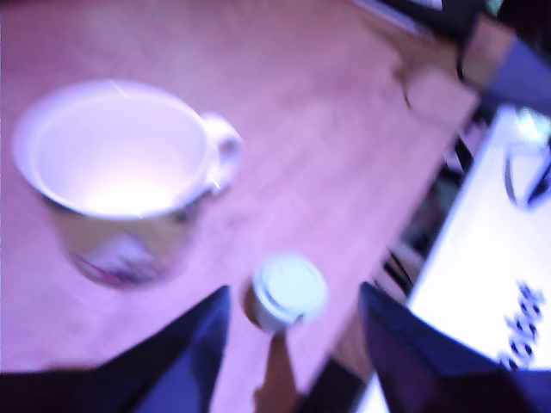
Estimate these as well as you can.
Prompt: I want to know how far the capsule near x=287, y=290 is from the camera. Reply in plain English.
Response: The capsule near x=287, y=290 sits about 7.5 inches away.

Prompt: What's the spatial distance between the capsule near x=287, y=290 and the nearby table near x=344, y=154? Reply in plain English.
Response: It's about 6.7 inches.

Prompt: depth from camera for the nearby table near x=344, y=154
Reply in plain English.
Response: Close to 12.9 inches.

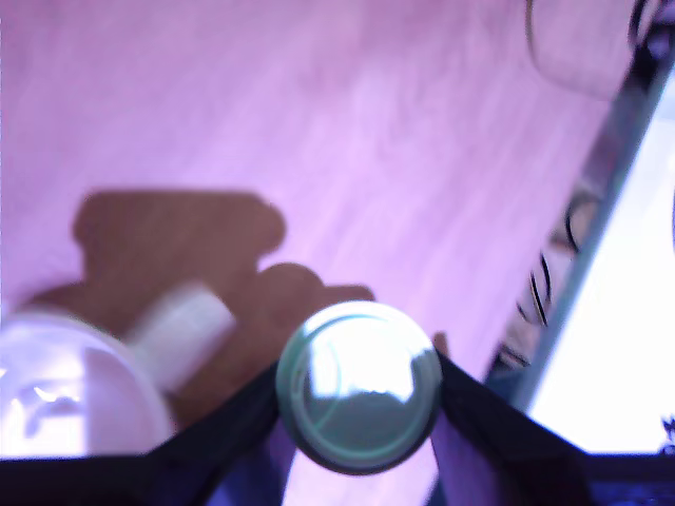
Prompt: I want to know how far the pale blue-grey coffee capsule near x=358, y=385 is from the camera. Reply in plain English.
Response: The pale blue-grey coffee capsule near x=358, y=385 sits about 3.8 inches away.

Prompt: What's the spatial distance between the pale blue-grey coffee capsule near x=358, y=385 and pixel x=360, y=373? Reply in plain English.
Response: It's about 0.1 inches.

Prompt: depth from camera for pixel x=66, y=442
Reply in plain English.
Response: Close to 7.5 inches.

